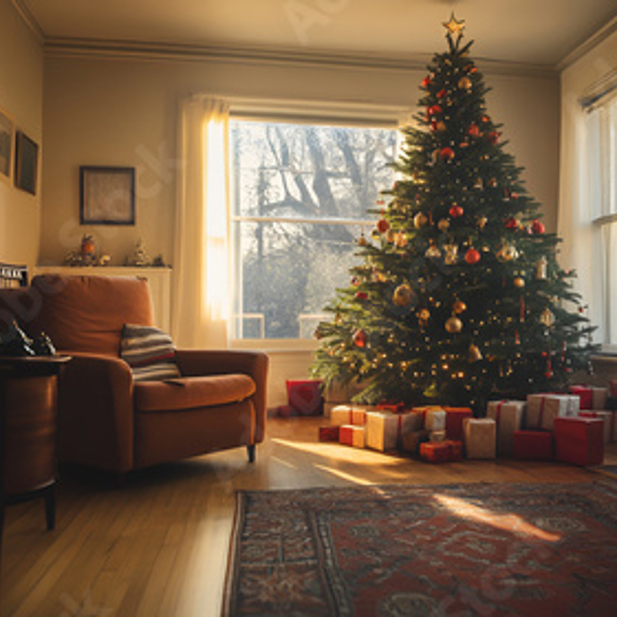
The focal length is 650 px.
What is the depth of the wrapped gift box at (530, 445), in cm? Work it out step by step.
Edges: (512, 445), (554, 445)
True span: about 22.8 cm
Apparent span = 554 - 512 = 42 px
Depth = focal length * true span / apparent span = 650 * 22.8 / 42 = 352.9 cm
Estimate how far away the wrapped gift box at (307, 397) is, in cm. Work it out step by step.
Edges: (286, 398), (324, 398)
True span: about 29.7 cm
Apparent span = 324 - 286 = 38 px
Depth = focal length * true span / apparent span = 650 * 29.7 / 38 = 508.0 cm
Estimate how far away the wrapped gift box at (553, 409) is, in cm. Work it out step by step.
Edges: (524, 411), (579, 412)
True span: about 31.4 cm
Apparent span = sqrt((579 - 524)^2 + (412 - 411)^2) = 55 px
Depth = focal length * true span / apparent span = 650 * 31.4 / 55 = 371.1 cm
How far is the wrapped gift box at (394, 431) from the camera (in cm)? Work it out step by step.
Edges: (365, 427), (423, 427)
True span: about 33.9 cm
Apparent span = 423 - 365 = 58 px
Depth = focal length * true span / apparent span = 650 * 33.9 / 58 = 379.9 cm
